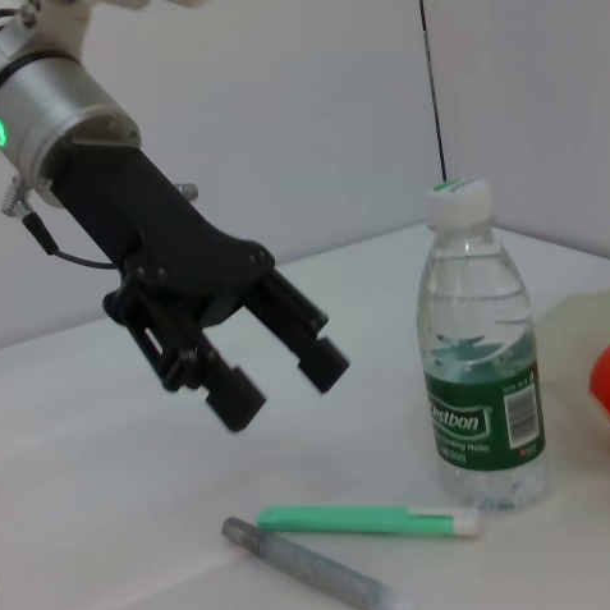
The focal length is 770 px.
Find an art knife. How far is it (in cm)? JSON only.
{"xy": [367, 519], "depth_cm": 41.9}
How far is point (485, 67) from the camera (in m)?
0.837
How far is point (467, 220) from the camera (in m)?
0.373
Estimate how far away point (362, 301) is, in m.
0.777
